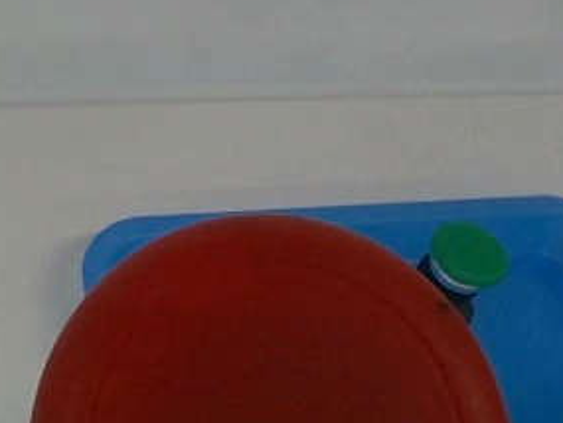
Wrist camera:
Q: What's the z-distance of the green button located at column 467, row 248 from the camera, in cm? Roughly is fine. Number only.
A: 39
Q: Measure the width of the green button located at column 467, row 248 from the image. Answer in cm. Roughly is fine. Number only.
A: 4
